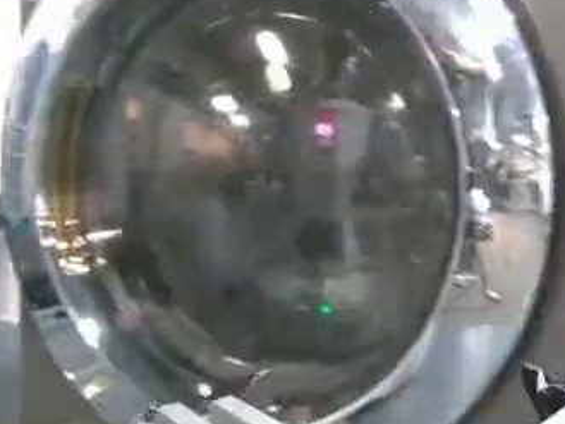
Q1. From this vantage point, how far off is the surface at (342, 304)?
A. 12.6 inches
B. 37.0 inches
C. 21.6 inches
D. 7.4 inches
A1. C. 21.6 inches

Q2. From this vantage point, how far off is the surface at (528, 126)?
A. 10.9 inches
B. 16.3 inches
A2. B. 16.3 inches

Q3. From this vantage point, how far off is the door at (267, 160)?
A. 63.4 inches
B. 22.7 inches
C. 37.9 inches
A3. B. 22.7 inches

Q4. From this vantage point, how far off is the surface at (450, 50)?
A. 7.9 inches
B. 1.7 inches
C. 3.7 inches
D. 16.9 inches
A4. D. 16.9 inches

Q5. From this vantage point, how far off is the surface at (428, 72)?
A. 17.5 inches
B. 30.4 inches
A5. A. 17.5 inches

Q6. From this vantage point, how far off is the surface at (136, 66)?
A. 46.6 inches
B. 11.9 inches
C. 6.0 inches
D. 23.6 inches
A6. D. 23.6 inches

